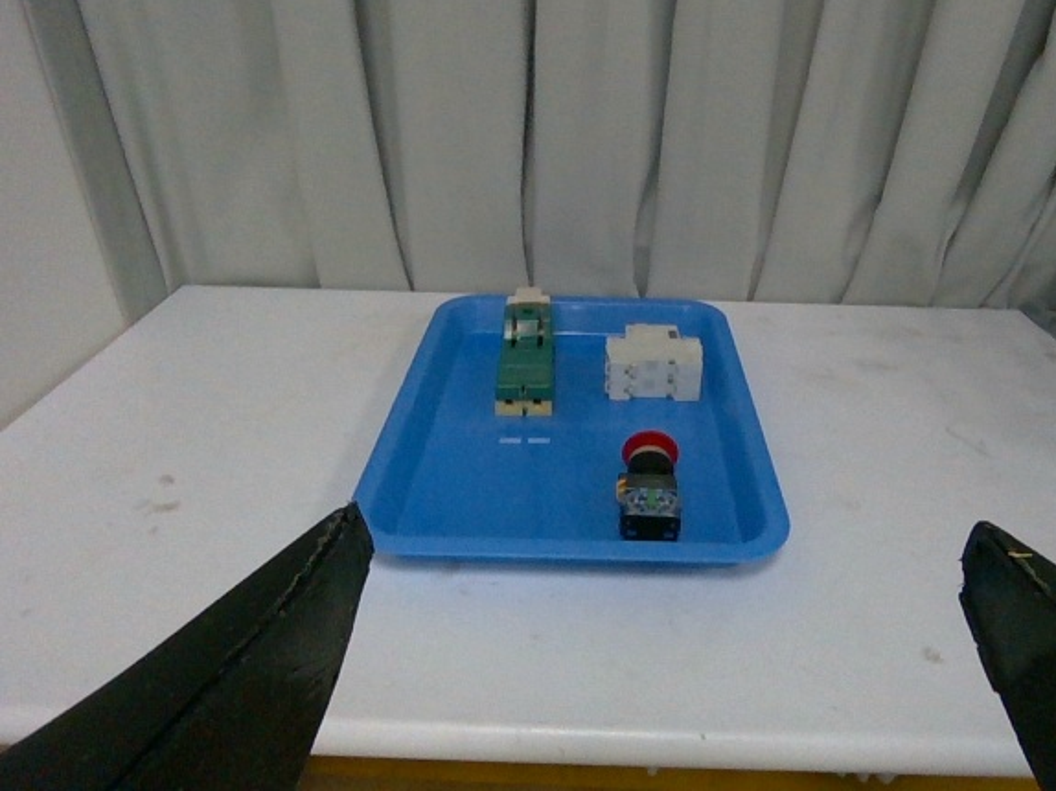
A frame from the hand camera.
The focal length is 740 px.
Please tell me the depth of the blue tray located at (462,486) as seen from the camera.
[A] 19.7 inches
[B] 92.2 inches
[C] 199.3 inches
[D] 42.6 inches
[A] 19.7 inches
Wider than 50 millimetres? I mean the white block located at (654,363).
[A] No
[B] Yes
[B] Yes
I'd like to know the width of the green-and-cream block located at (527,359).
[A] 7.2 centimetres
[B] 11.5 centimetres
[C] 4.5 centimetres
[C] 4.5 centimetres
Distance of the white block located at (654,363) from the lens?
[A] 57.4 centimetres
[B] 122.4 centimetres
[A] 57.4 centimetres
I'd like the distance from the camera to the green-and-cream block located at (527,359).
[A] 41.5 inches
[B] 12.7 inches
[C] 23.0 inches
[C] 23.0 inches
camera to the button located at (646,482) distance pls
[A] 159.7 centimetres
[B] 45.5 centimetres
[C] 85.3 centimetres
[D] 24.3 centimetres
[B] 45.5 centimetres
